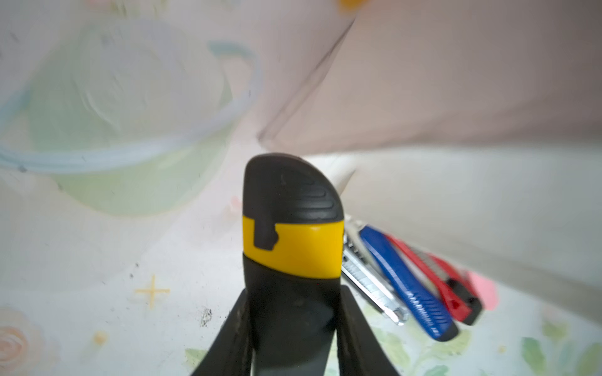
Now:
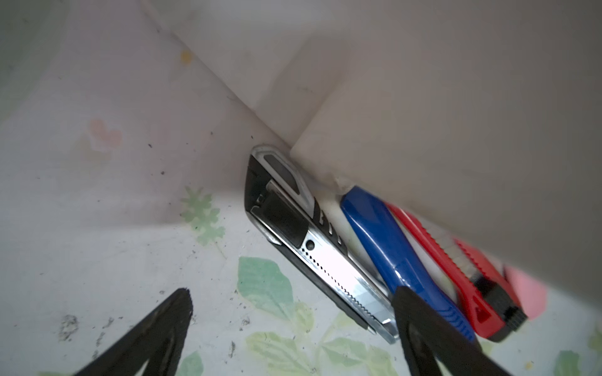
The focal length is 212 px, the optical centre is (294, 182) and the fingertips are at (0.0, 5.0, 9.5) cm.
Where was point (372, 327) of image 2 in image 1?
[386, 313]
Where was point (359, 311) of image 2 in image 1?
[377, 301]
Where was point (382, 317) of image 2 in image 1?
[391, 306]
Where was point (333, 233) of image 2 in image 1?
[357, 252]
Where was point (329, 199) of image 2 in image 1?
[353, 232]
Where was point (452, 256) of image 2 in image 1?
[429, 264]
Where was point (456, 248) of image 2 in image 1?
[430, 259]
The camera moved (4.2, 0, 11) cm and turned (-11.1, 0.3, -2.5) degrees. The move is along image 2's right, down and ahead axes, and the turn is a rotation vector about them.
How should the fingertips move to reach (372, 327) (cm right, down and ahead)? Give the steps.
Same point in image 1: (386, 313)
Lens distortion: small
Corrected for the turn = (386, 313) rotated by (11.1, -0.3, 2.5) degrees = (372, 265)
Disparity in y = 265 − 327 = -62 px
Pixels from centre = 265 − 182 = 83 px
Depth = (focal length × move down − pixels from centre × move ahead) ÷ disparity = (212 × 0 − 83 × 11) ÷ (-62) = (0 − 913) ÷ (-62) = -913 ÷ (-62) = 14.7 cm
Right of the camera ≈ 5.4 cm
Down from the camera ≈ 9.5 cm
Offset = (right, down, depth) − fingertips = (5.4, 9.5, 14.7) − (0.0, 5.0, 9.5) = (5.4, 4.5, 5.2) cm
Between the fingers? no
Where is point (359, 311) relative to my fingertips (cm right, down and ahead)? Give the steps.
Same point in image 1: (377, 301)
Lens distortion: small
Corrected for the turn = (377, 301) rotated by (11.1, -0.3, 2.5) degrees = (365, 255)
Disparity in y = 255 − 311 = -56 px
Pixels from centre = 255 − 182 = 73 px
Depth = (focal length × move down − pixels from centre × move ahead) ÷ disparity = (212 × 0 − 73 × 11) ÷ (-56) = (0 − 803) ÷ (-56) = -803 ÷ (-56) = 14.3 cm
Right of the camera ≈ 4.4 cm
Down from the camera ≈ 8.2 cm
Offset = (right, down, depth) − fingertips = (4.4, 8.2, 14.3) − (0.0, 5.0, 9.5) = (4.4, 3.2, 4.8) cm
Between the fingers? no
